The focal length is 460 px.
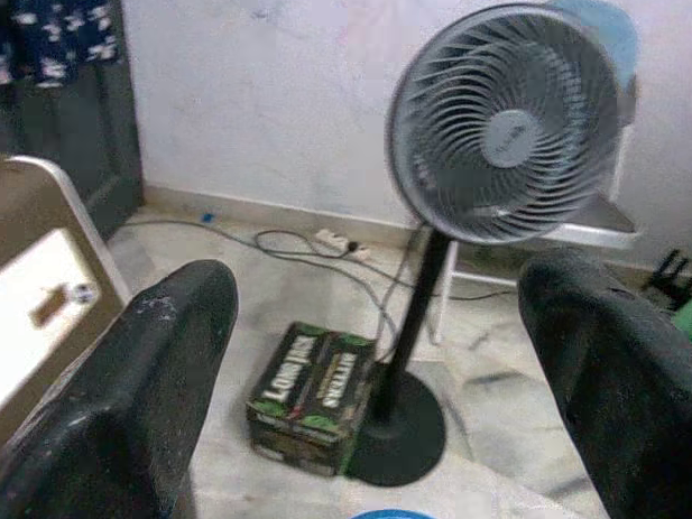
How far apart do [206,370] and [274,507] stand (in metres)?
0.833

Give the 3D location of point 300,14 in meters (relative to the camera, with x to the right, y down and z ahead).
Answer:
(-0.114, -0.609, 1.126)

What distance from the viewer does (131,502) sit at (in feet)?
0.209

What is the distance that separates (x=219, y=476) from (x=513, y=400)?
659 millimetres

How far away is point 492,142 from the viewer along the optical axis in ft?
1.618

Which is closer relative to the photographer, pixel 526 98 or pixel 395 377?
pixel 526 98

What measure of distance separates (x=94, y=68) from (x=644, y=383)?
1.253 meters

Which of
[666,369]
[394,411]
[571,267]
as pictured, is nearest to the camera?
[666,369]

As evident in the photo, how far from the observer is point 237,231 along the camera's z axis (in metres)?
1.376

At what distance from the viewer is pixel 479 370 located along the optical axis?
1.106 metres

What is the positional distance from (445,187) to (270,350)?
66.8 centimetres

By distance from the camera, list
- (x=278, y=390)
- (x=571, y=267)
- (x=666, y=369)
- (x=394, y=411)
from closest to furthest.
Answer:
(x=666, y=369), (x=571, y=267), (x=278, y=390), (x=394, y=411)

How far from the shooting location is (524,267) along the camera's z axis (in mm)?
103

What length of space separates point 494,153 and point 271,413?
561 millimetres

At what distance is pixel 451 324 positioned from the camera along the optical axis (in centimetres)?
121.4

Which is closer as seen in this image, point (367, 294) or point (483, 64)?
point (483, 64)

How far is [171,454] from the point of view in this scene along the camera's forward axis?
7.1cm

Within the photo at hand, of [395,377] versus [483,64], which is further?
[395,377]

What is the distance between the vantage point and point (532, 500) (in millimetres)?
871

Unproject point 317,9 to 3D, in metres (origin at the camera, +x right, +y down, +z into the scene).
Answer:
(-0.070, -0.618, 1.121)

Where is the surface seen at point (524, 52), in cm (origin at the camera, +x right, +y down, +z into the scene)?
(18.6, -21.6, 47.1)

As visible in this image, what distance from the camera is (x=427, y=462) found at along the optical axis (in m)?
0.885
